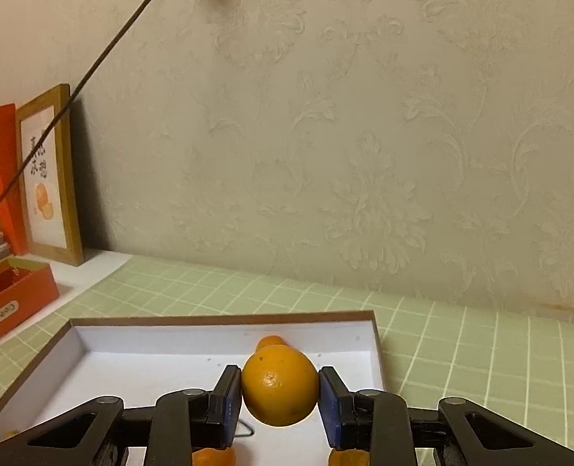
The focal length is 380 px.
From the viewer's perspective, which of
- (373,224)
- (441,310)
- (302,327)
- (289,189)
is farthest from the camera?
(289,189)

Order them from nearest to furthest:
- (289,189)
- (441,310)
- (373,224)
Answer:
1. (441,310)
2. (373,224)
3. (289,189)

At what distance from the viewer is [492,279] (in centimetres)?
40.2

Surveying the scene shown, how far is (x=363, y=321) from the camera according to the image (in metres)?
0.34

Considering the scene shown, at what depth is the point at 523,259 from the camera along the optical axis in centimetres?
37.8

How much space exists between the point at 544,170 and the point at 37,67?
0.92 metres

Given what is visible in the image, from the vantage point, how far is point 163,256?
66.3cm

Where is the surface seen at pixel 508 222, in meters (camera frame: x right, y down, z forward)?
(0.239, -0.018, 0.375)

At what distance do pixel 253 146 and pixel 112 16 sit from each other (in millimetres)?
352

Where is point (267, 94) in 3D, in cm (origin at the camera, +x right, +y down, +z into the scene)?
(-2.3, -17.2, 46.3)

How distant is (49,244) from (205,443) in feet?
2.57

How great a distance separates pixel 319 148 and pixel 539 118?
254 mm

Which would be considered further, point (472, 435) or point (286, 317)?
point (286, 317)

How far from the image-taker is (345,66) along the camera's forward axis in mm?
406

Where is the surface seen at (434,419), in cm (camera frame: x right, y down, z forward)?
(3.6, 4.4, 8.1)

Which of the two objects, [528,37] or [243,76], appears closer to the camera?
[528,37]

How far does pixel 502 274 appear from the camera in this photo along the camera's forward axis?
395 millimetres

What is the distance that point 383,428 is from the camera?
0.07m

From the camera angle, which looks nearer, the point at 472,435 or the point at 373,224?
the point at 472,435

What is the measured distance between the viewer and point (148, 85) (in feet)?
1.79

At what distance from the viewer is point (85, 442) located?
0.205 feet

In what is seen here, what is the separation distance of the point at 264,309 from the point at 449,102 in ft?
1.01

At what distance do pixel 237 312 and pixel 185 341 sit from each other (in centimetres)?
8.5
